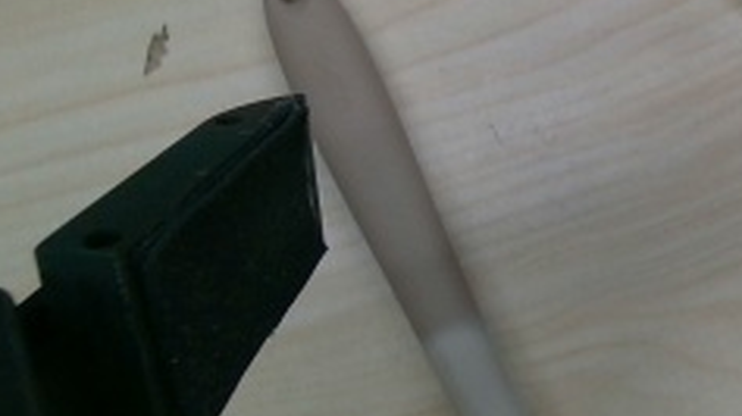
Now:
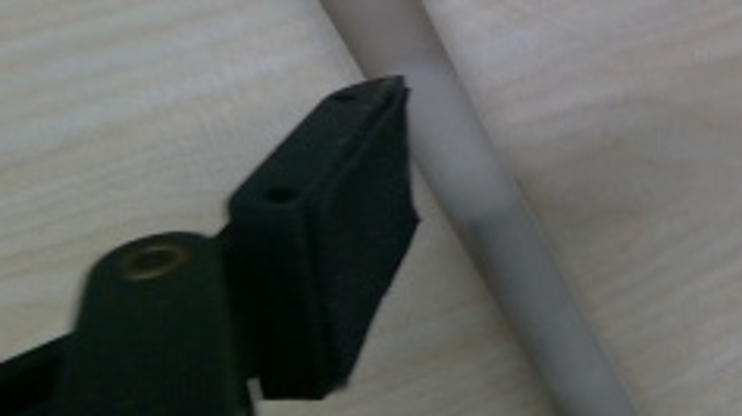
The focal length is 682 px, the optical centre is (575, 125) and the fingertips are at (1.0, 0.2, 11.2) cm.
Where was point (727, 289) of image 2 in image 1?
out of view
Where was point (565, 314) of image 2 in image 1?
out of view
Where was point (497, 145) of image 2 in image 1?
[516, 381]
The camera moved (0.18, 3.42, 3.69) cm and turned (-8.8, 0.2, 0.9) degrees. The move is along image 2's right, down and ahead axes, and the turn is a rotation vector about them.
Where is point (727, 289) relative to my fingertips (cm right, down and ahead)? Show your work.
Match in image 1: out of view, so can't triangulate
Estimated depth ≈ 14.2 cm
Right of the camera = (x - centre x) · depth / focal length = (727 - 575) · 14.2 / 682 = 3.2 cm
Down from the camera = (y - centre y) · depth / focal length = (289 - 125) · 14.2 / 682 = 3.4 cm
Offset = (right, down, depth) - fingertips = (3.2, 3.4, 14.2) - (1.0, 0.2, 11.2) = (2.2, 3.2, 3.0) cm
Between the fingers? no
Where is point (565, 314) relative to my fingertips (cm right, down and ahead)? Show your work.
Match in image 1: out of view, so can't triangulate
Estimated depth ≈ 12.7 cm
Right of the camera = (x - centre x) · depth / focal length = (565 - 575) · 12.7 / 682 = -0.2 cm
Down from the camera = (y - centre y) · depth / focal length = (314 - 125) · 12.7 / 682 = 3.5 cm
Offset = (right, down, depth) - fingertips = (-0.2, 3.5, 12.7) - (1.0, 0.2, 11.2) = (-1.2, 3.3, 1.5) cm
Between the fingers? no
